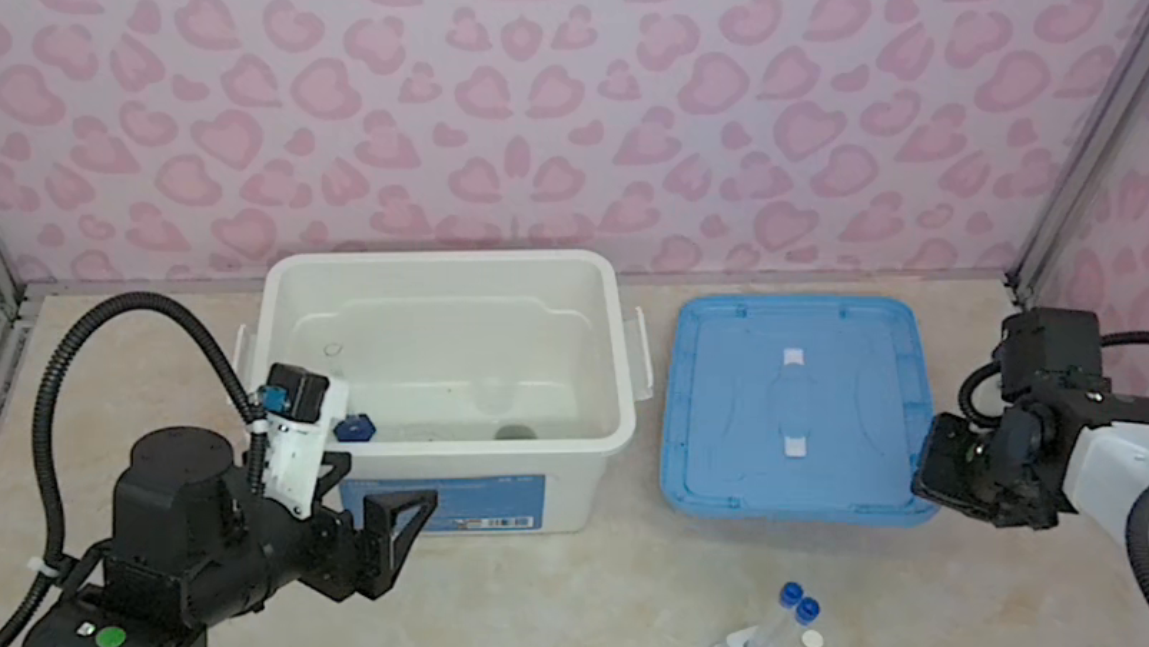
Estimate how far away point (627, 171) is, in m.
1.158
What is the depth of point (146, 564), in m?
0.582
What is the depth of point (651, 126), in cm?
111.4
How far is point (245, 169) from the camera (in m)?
1.143
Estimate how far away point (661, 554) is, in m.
1.007
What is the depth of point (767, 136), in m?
1.121
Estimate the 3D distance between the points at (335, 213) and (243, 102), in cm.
16.5
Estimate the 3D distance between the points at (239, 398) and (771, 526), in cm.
58.7
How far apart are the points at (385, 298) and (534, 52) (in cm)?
28.1
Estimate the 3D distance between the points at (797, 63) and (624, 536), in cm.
49.7
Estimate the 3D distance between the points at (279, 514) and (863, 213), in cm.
82.1
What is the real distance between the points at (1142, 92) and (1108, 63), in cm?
4.3
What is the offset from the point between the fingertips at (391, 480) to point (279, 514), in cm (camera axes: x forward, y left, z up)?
-9.4, 6.4, -1.2
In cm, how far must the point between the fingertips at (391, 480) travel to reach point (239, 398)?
16.0
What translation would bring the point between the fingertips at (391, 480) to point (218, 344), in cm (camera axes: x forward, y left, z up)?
-13.5, 9.4, 9.4
